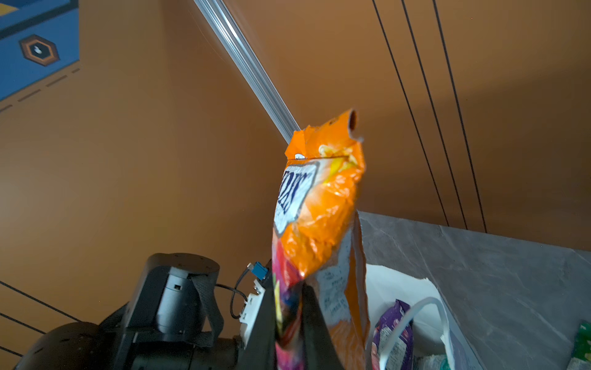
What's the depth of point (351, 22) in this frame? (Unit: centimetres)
36.6 centimetres
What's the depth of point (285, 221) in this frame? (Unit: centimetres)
8.1 centimetres
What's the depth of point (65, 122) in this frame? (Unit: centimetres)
38.0 centimetres
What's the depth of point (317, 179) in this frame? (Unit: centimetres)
8.1 centimetres
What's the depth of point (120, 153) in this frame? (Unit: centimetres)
42.8 centimetres
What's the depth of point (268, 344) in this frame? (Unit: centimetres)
6.3 centimetres
